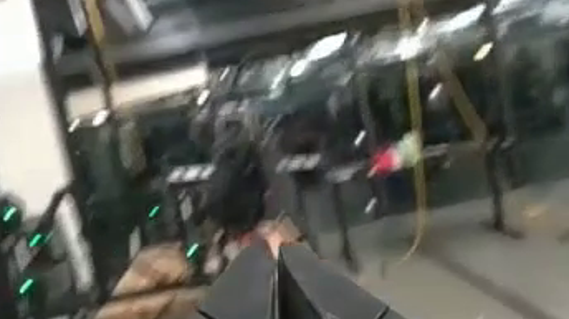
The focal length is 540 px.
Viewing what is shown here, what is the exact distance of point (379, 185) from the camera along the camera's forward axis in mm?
5171

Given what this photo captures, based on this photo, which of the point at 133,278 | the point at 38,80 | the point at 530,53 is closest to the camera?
the point at 133,278

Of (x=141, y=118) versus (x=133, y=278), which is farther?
(x=141, y=118)

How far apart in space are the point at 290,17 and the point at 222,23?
1.982 feet

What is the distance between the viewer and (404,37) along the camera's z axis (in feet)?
16.26

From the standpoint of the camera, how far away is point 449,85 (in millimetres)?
5030

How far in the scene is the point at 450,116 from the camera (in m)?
5.06

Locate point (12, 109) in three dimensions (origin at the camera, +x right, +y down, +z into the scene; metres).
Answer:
(-1.901, -0.347, 3.623)

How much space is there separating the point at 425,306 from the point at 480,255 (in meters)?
1.03

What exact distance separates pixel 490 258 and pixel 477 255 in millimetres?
126

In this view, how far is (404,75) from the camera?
16.370 ft

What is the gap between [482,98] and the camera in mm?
5067

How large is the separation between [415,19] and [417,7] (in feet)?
0.33

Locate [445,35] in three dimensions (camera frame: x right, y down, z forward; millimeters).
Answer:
(1423, -1104, 4981)

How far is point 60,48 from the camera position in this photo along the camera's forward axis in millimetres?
3869

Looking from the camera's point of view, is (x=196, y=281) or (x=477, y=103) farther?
(x=477, y=103)

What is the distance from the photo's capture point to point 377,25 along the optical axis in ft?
16.16

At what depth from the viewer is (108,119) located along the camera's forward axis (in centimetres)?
426.9

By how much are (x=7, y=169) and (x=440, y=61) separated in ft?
12.18

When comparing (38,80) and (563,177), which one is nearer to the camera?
(38,80)

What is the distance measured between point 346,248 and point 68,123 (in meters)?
2.71

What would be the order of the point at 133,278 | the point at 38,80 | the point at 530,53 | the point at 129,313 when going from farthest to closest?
the point at 530,53, the point at 38,80, the point at 133,278, the point at 129,313

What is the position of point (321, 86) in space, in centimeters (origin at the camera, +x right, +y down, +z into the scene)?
(32.1, -65.2, 493.2)
